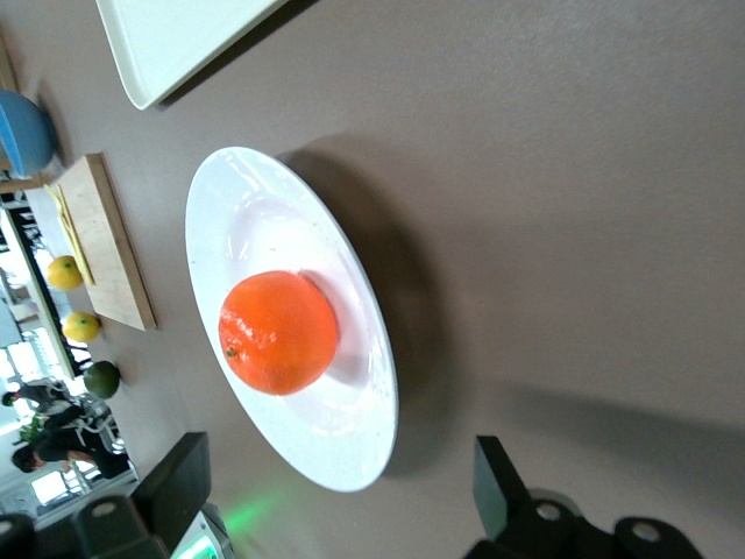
[request] Drag the plate at pixel (257, 220) horizontally toward the nearest side edge of the frame. Which of its sides is at the front, right or left?
[A] right [B] left
[reply] B
[request] Drag the plate at pixel (257, 220) horizontally toward the nearest side edge of the frame. Which of its sides is at the back, right or left?
[A] right [B] left
[reply] A
